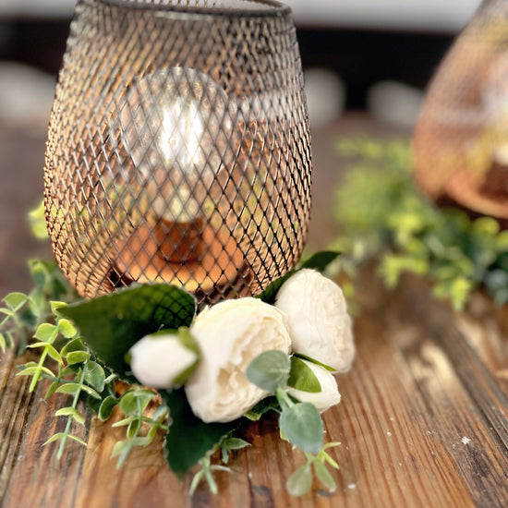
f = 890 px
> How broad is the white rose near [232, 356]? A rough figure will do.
about 55 mm
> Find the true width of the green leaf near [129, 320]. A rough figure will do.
about 39 mm
